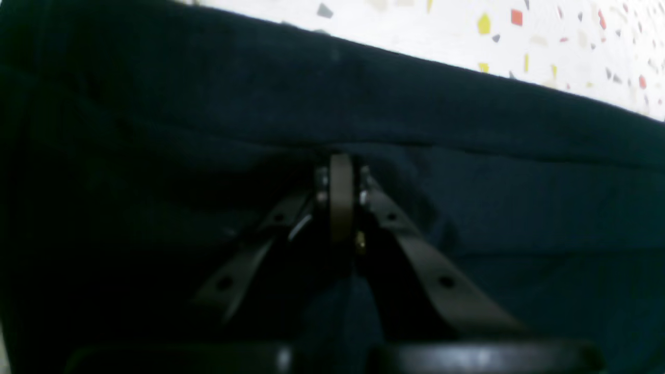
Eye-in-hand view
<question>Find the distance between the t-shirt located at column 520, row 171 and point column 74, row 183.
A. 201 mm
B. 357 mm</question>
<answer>A. 201 mm</answer>
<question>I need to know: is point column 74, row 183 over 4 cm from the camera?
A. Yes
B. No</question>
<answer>A. Yes</answer>
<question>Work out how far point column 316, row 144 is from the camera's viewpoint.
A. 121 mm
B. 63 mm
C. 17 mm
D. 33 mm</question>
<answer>A. 121 mm</answer>
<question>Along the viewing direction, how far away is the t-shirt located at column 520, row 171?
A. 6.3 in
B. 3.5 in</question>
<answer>A. 6.3 in</answer>
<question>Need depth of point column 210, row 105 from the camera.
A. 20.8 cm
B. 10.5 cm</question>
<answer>B. 10.5 cm</answer>
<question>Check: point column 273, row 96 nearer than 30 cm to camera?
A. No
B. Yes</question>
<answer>B. Yes</answer>
